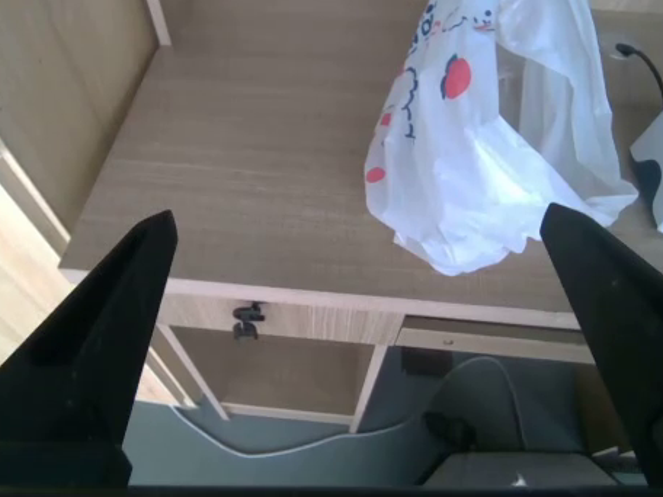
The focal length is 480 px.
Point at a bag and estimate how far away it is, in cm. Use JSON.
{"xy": [486, 134], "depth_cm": 30.2}
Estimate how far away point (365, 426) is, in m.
1.050
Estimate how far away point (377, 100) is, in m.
0.563
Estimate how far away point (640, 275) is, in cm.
9.1
